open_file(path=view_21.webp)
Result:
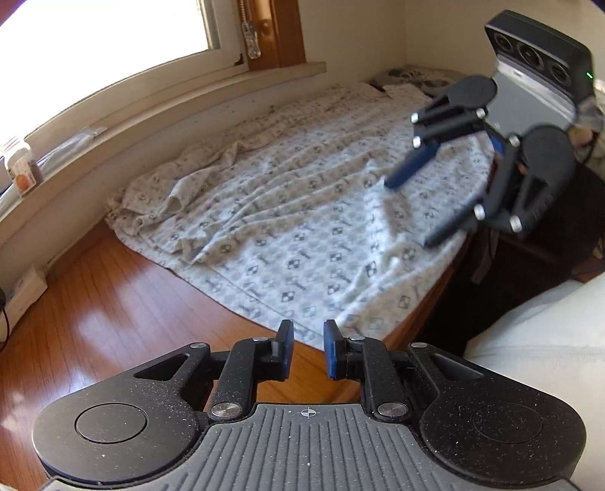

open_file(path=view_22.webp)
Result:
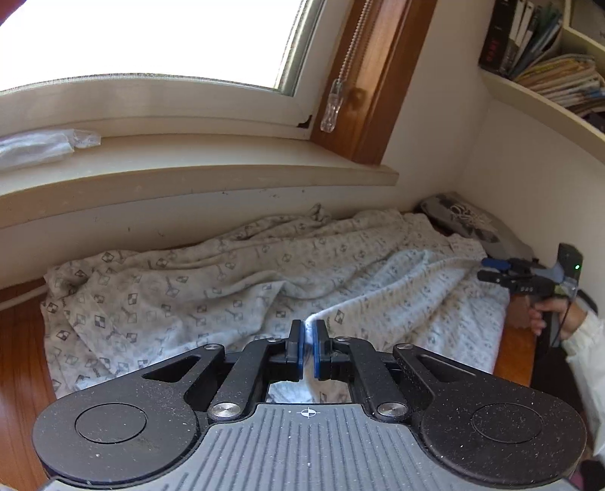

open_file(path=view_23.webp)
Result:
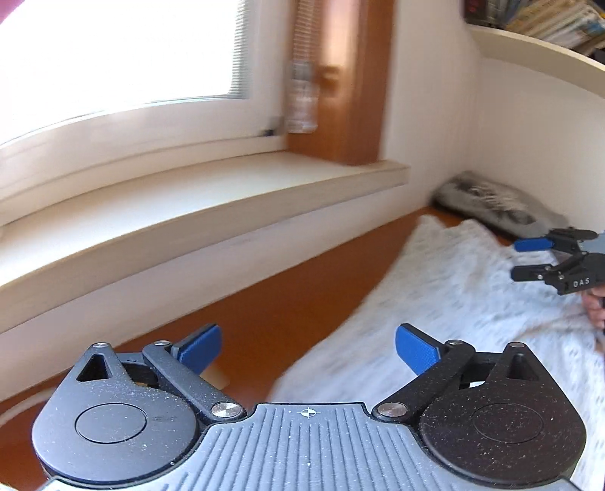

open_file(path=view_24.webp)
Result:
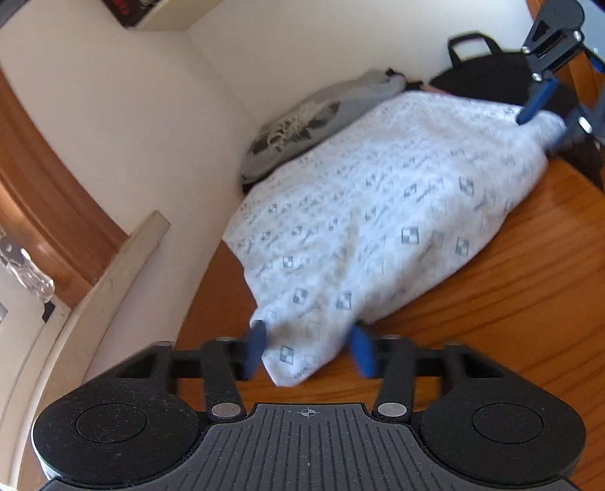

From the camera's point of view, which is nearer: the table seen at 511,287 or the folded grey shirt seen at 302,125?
Checking the table seen at 511,287 against the folded grey shirt seen at 302,125, the one with less depth is the table.
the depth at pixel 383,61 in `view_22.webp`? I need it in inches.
Looking through the camera, pixel 383,61 in `view_22.webp` is about 13.1 inches away.
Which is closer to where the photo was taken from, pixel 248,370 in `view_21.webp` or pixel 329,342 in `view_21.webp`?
Between pixel 329,342 in `view_21.webp` and pixel 248,370 in `view_21.webp`, the nearer to the camera turns out to be pixel 248,370 in `view_21.webp`.
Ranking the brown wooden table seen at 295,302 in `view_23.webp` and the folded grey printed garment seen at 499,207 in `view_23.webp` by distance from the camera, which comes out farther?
Looking at the brown wooden table seen at 295,302 in `view_23.webp` and the folded grey printed garment seen at 499,207 in `view_23.webp`, the one further back is the folded grey printed garment.
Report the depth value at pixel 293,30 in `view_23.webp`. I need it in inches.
Pixel 293,30 in `view_23.webp` is at a depth of 10.4 inches.
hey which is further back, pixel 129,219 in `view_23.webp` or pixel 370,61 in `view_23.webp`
For pixel 129,219 in `view_23.webp` versus pixel 370,61 in `view_23.webp`, the deeper object is pixel 370,61 in `view_23.webp`.
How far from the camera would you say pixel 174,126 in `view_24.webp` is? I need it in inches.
The scene depth at pixel 174,126 in `view_24.webp` is 16.2 inches.
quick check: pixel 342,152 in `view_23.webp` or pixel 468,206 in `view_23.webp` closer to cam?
From the camera's viewpoint, the closer of pixel 342,152 in `view_23.webp` and pixel 468,206 in `view_23.webp` is pixel 342,152 in `view_23.webp`.
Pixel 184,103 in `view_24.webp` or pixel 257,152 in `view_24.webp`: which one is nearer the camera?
From the camera's viewpoint, the closer of pixel 184,103 in `view_24.webp` and pixel 257,152 in `view_24.webp` is pixel 184,103 in `view_24.webp`.
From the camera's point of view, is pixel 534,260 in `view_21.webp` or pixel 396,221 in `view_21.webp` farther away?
Between pixel 396,221 in `view_21.webp` and pixel 534,260 in `view_21.webp`, the more distant from the lens is pixel 534,260 in `view_21.webp`.
